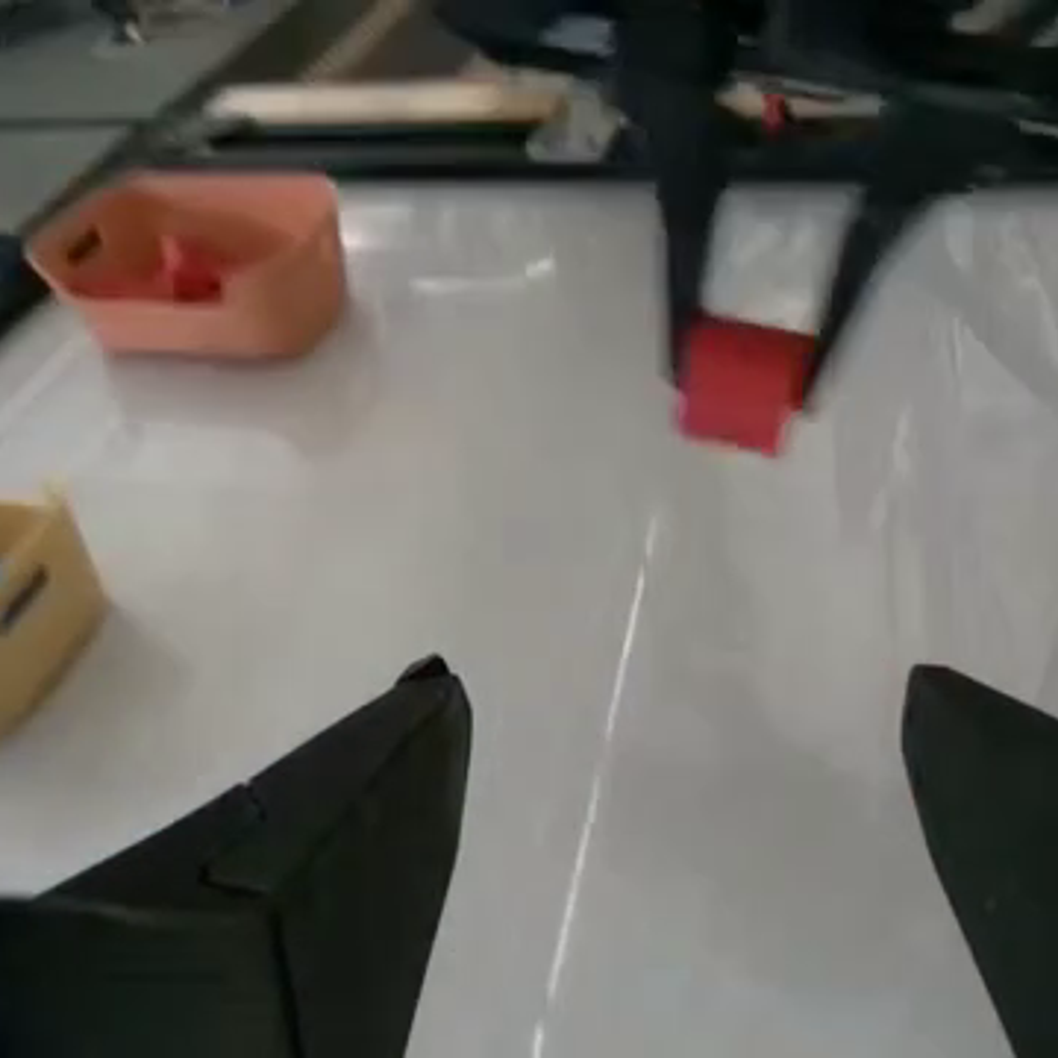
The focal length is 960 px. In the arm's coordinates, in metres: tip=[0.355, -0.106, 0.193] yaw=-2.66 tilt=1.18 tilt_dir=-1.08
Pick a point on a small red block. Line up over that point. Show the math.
Small red block: pixel (745, 365)
Where the gripper would land: below the picture
Gap right in the picture ~ 0.023 m
Gap up in the picture ~ 0.136 m
Picture right, in the arm's axes = (cos(yaw), sin(yaw)) = (cos(-2.66), sin(-2.66)) = (-0.886, -0.463)
Picture up, in the arm's axes = (-sin(yaw), cos(yaw)) = (0.463, -0.886)
Move = gap right * picture right + gap up * picture up = 0.023 * (-0.886, -0.463) + 0.136 * (0.463, -0.886) = (0.043, -0.131) m
New position = tip + move = (0.355, -0.106) + (0.043, -0.131) = (0.398, -0.237) m
Distance to move = sqrt(0.043**2 + (-0.131)**2) = 0.138 m
Lined up before the move (within 0.02 m)? 0.138 >= 0.02, so no
